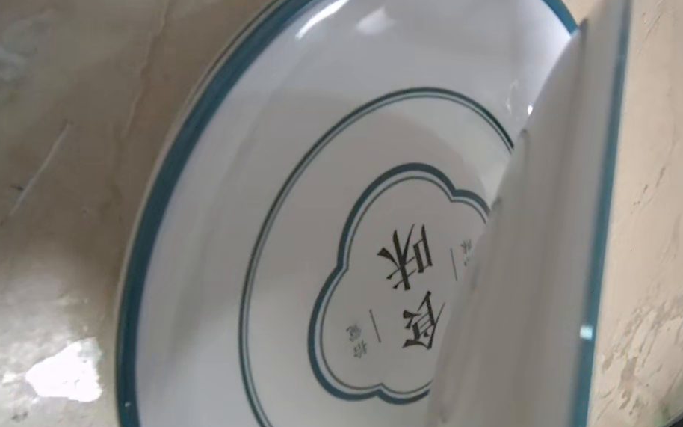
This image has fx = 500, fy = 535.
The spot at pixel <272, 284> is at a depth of 0.151 m.
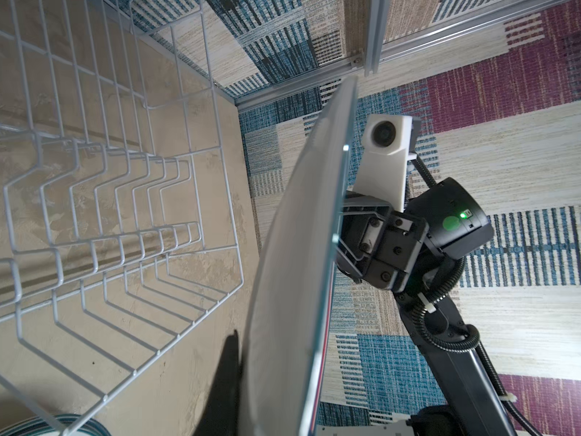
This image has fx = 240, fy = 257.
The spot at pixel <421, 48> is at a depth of 0.642 m.
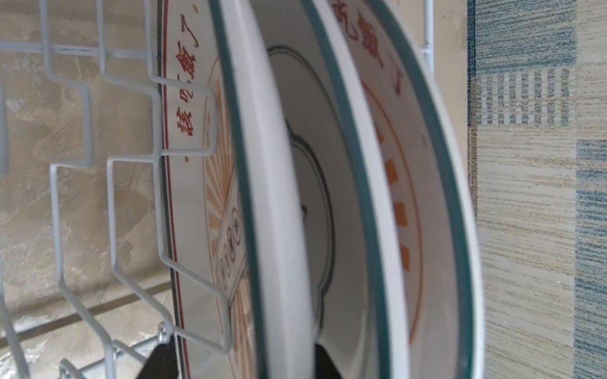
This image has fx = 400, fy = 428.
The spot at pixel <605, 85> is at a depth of 0.503 m.
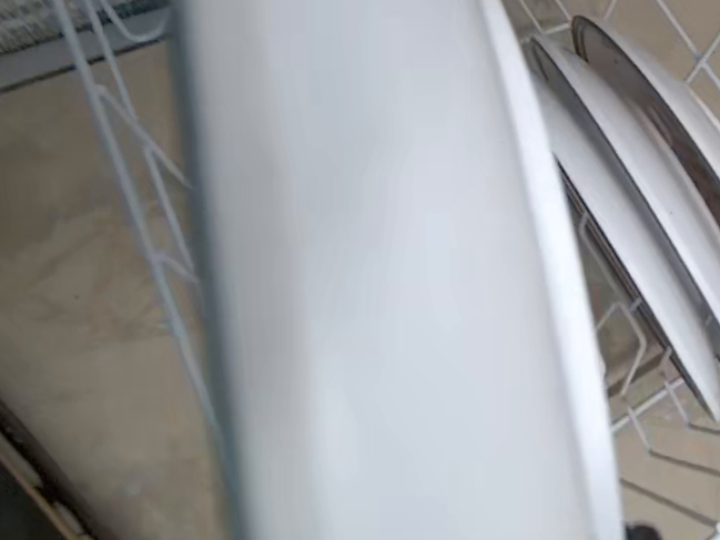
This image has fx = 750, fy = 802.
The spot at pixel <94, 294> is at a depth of 0.457 m.
